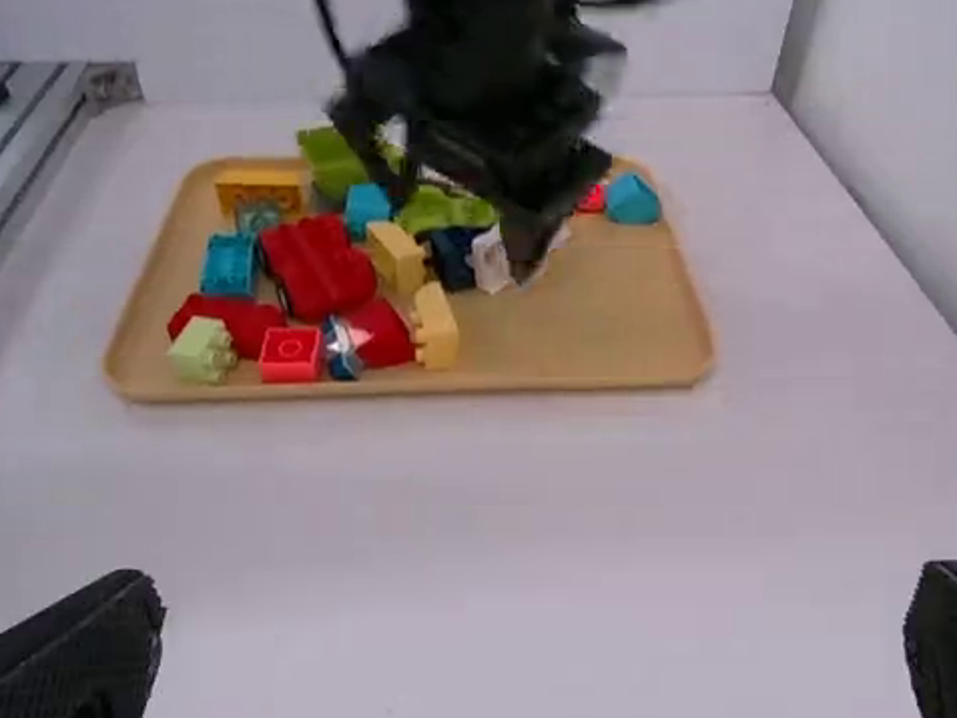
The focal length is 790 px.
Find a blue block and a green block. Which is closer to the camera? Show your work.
Blue block: pixel (632, 203), depth ≈ 61.6 cm
Green block: pixel (199, 353), depth ≈ 44.9 cm
Comparison: 44.9 < 61.6
Answer: green block
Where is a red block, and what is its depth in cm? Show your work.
Pixel: (293, 347)
Edges: (261, 354), (320, 354)
Span in the image = 320 - 261 = 59 px
True span ≈ 3.4 cm
Depth = focal length × true span / span in the image = 790 × 3.4 / 59 = 45.5 cm
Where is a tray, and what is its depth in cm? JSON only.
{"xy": [614, 317], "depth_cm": 53.8}
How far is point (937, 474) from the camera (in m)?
0.456
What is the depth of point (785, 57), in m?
0.838
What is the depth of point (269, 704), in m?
0.337
